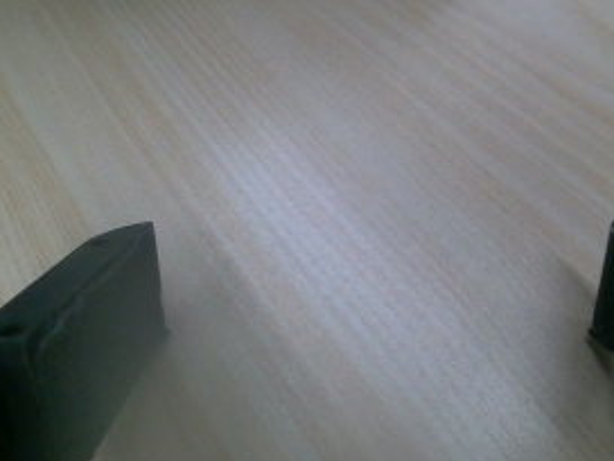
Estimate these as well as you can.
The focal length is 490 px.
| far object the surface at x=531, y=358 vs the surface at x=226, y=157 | The surface at x=226, y=157. |
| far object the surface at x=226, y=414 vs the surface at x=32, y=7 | The surface at x=32, y=7. |
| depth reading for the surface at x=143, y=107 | 12.9 centimetres. |
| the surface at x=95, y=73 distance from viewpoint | 13.5 centimetres. |
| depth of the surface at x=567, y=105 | 12.1 centimetres. |
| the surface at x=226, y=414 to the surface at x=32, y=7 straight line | 13.3 centimetres. |
